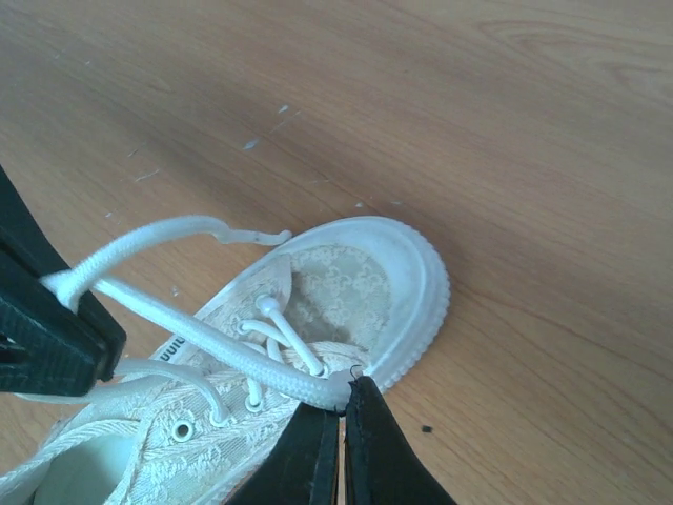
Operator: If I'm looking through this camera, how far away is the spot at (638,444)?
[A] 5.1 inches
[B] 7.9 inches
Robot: [B] 7.9 inches
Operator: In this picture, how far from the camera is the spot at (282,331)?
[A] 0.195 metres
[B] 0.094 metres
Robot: [A] 0.195 metres
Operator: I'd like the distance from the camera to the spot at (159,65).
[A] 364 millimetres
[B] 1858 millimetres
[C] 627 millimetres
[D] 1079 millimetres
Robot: [A] 364 millimetres
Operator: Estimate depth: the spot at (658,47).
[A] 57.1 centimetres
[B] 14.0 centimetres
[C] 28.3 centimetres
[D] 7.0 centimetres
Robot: [C] 28.3 centimetres
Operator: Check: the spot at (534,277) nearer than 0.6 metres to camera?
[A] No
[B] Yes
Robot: [B] Yes
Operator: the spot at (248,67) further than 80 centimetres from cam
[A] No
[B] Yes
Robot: [A] No
